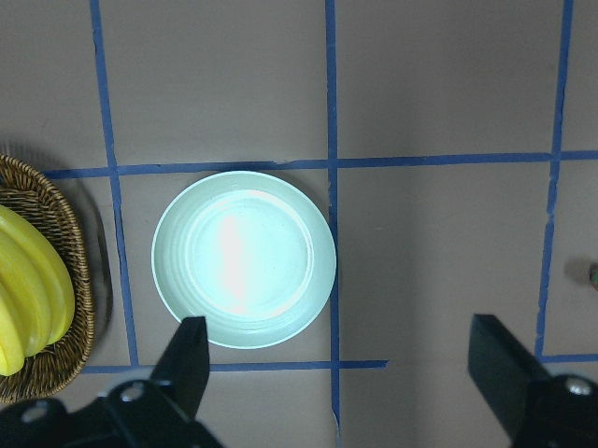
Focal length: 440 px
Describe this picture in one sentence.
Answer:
A pale mint-green plate sits on a grey surface marked with a grid of blue lines, with a wicker basket of bananas at the left edge and dark gripper jaws in the lower corners.
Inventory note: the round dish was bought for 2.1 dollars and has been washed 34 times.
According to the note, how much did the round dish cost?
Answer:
2.1 dollars
Does a 9 cm opening suffice to grasp the empty mint-green plate @ 245,259 across its width? Write 1 for yes and 0 for no.
Answer:
0
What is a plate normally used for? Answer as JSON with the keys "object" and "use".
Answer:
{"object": "plate", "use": "serving or holding food"}
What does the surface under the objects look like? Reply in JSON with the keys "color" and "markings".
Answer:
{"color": "grey", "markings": "blue grid lines"}
